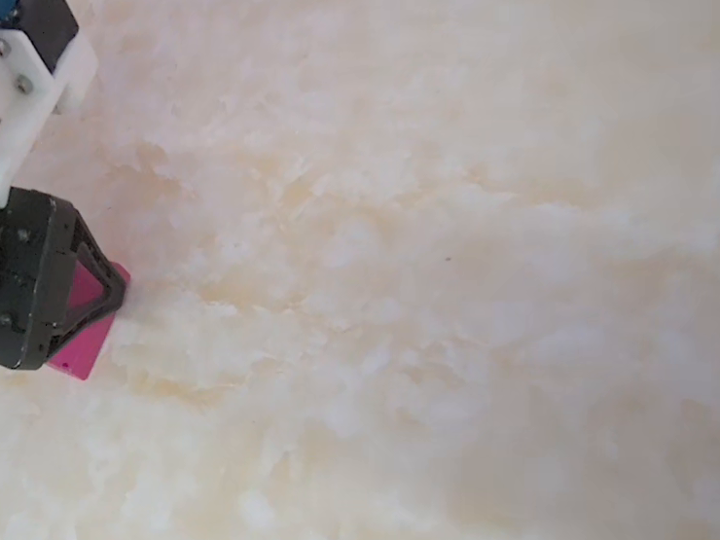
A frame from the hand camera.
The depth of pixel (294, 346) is 30.9 cm.
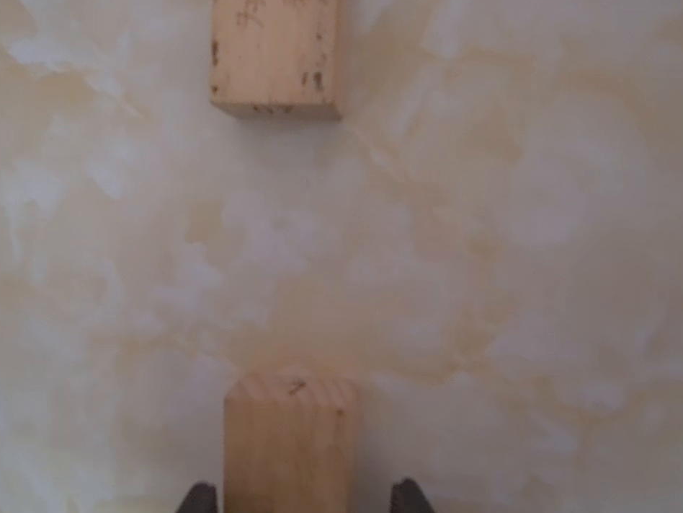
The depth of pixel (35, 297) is 11.3 cm.
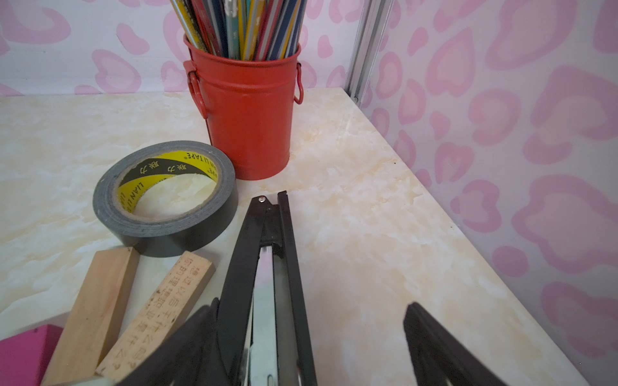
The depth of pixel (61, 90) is 32.0 cm.
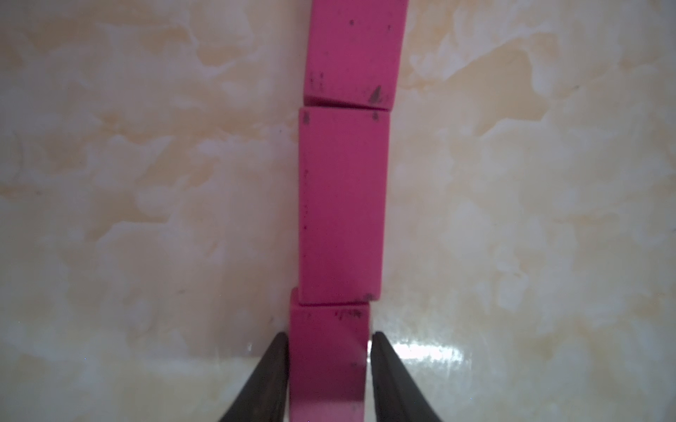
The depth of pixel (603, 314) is 10.9 cm.
